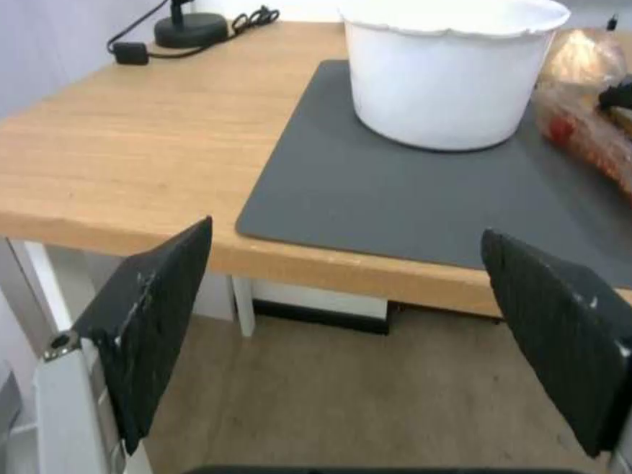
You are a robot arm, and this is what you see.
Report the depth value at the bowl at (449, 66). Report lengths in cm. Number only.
30.1

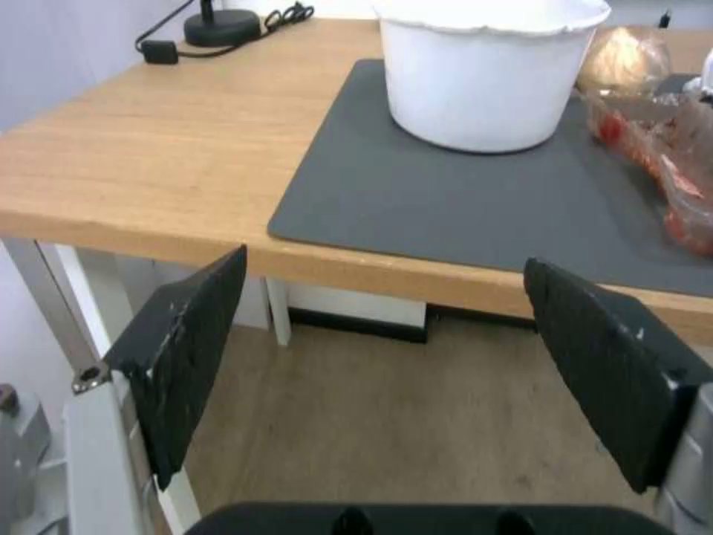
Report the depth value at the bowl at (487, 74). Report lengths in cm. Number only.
30.8

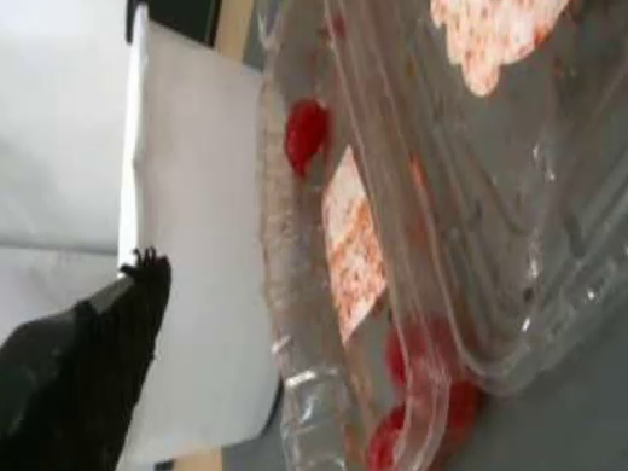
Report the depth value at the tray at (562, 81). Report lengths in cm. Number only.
13.0

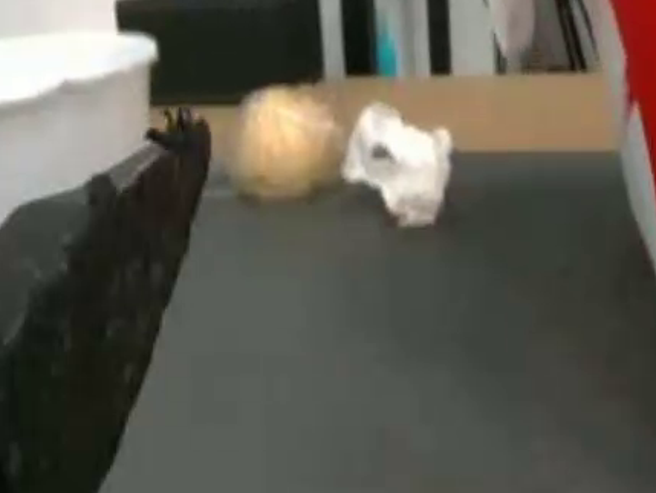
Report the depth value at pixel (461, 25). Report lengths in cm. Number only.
205.9

